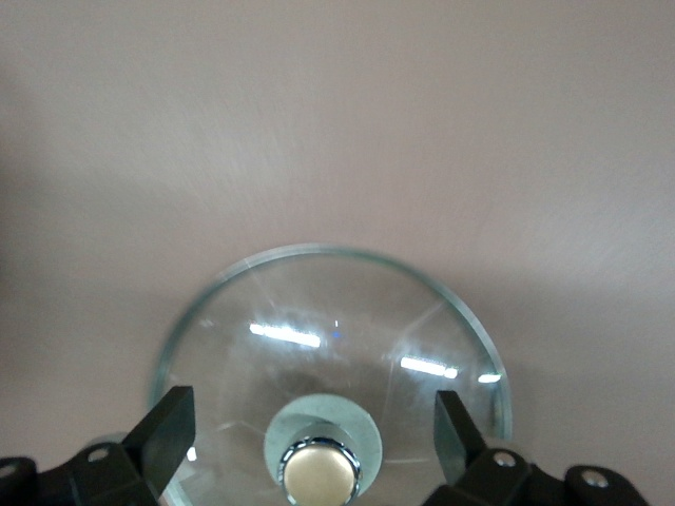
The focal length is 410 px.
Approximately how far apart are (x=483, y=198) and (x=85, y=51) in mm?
276

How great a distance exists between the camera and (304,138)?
264 mm

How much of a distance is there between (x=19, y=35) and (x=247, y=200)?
0.182 m

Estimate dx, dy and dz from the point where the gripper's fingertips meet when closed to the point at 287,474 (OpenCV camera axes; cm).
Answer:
(-1.8, 5.3, 5.1)

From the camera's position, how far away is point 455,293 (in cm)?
26.9

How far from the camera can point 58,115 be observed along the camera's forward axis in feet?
0.878

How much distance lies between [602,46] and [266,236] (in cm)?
24.4

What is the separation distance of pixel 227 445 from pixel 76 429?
0.108 m

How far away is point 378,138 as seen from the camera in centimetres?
26.2

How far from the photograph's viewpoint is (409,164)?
0.863 feet

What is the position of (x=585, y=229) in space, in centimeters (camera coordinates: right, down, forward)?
(15.9, -1.8, 26.3)

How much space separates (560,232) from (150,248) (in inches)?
10.65

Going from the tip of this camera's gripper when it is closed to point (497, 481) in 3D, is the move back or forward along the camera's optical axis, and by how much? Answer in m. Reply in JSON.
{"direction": "back", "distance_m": 0.068}

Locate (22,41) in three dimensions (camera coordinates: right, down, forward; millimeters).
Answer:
(-207, -140, 265)

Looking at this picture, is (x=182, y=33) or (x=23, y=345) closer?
(x=182, y=33)

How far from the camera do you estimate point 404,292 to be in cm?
26.9

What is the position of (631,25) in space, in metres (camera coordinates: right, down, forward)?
(0.180, -0.144, 0.252)

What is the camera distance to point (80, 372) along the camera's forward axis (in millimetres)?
281

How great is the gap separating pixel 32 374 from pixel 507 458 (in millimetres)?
315

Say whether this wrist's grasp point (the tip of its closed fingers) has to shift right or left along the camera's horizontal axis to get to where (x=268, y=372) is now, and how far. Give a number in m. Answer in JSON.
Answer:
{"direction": "left", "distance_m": 0.039}

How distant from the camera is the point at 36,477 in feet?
0.329

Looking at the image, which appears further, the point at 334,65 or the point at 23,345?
the point at 23,345

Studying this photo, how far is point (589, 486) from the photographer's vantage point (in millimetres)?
93

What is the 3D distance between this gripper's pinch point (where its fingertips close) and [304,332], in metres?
0.110
